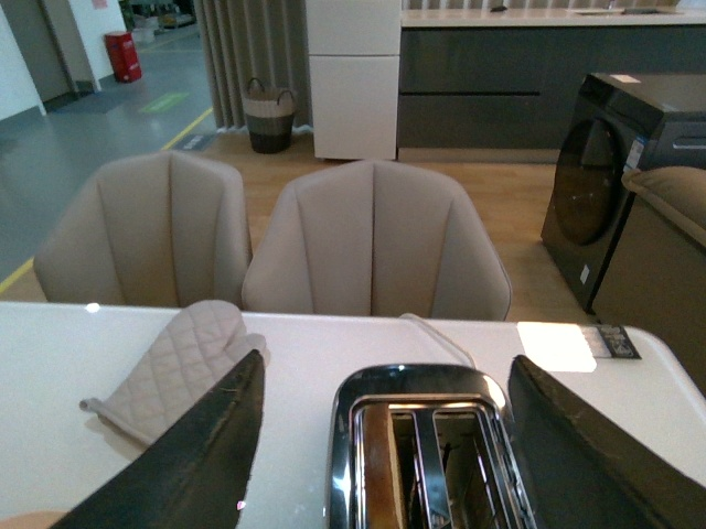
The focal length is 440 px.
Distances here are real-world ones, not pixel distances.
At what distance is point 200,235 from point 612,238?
1.513m

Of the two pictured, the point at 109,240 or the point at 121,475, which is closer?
the point at 121,475

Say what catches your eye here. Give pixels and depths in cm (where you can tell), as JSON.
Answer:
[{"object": "white cable", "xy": [434, 332]}, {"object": "toaster", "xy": [419, 386], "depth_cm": 38.1}]

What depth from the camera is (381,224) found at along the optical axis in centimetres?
87.9

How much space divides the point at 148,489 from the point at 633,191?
175.8 cm

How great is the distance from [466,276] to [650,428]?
36.6cm

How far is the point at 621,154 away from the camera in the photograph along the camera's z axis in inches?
63.93

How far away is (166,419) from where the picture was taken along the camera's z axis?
1.753 feet

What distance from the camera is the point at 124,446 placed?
0.543 meters

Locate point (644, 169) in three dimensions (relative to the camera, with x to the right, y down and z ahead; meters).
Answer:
(1.022, -0.352, 1.524)

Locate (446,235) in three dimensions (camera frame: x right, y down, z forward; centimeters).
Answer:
(18.0, -6.6, 84.7)

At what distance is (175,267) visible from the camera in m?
0.983

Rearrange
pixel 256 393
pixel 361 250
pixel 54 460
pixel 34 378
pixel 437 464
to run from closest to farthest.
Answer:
1. pixel 256 393
2. pixel 437 464
3. pixel 54 460
4. pixel 34 378
5. pixel 361 250

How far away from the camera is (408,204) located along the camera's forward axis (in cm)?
85.9

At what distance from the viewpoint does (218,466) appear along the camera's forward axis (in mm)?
74

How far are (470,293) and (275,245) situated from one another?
1.226 feet

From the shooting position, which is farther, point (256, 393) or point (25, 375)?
point (25, 375)

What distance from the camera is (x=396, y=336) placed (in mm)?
710
